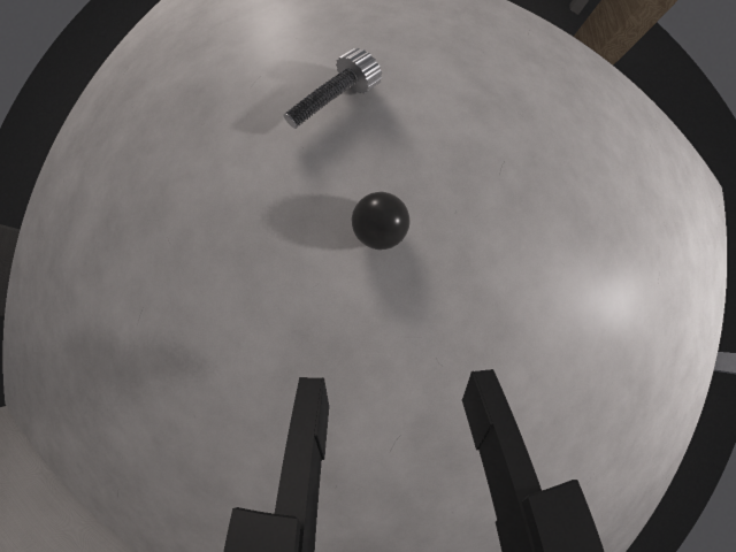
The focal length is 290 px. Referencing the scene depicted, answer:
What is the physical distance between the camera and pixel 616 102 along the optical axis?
229 millimetres

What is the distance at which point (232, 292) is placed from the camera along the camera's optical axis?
200 millimetres

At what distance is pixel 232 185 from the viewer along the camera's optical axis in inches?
8.13

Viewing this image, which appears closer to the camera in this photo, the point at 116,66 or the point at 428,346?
the point at 428,346

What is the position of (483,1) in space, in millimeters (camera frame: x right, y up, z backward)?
(151, 359, -236)

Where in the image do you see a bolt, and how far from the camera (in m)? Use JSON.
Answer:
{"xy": [352, 74], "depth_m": 0.191}

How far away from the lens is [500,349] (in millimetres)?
200

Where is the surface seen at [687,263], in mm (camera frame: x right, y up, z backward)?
(419, 16, -213)

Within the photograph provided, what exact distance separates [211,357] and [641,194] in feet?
1.509

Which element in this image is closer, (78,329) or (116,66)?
(78,329)

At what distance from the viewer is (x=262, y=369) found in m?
0.195

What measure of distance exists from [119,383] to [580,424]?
0.436 metres

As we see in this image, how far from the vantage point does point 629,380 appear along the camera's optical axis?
200mm

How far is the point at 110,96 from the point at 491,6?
50.6 centimetres

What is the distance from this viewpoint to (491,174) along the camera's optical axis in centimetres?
21.2

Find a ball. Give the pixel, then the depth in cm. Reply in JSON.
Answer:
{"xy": [381, 221], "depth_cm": 16.8}

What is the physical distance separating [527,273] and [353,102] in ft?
0.654

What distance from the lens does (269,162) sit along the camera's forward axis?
209 mm
